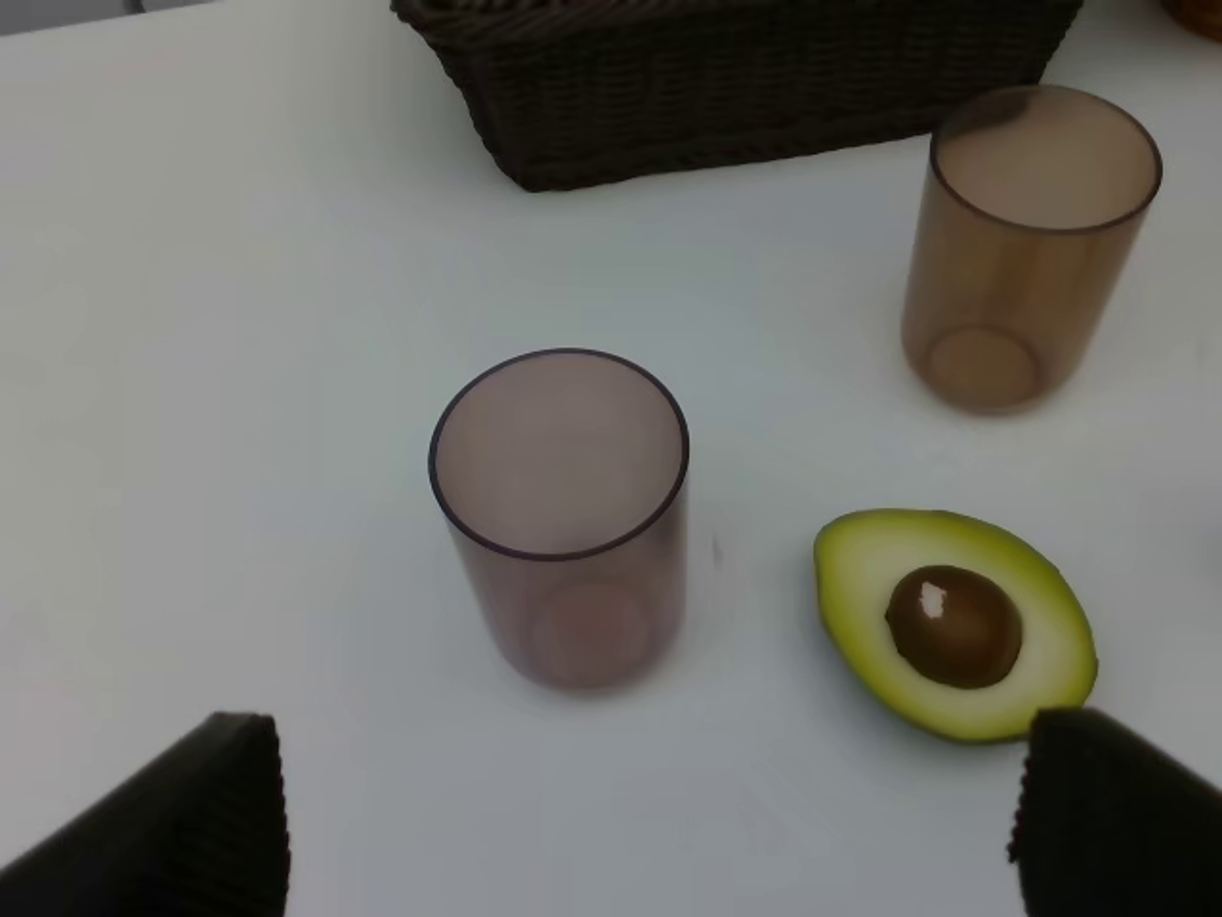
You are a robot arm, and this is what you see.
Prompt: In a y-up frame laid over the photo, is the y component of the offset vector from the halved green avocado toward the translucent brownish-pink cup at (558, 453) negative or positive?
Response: positive

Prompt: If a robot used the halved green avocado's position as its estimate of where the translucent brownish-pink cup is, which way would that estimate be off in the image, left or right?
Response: right

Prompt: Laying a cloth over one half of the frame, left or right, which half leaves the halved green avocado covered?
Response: right

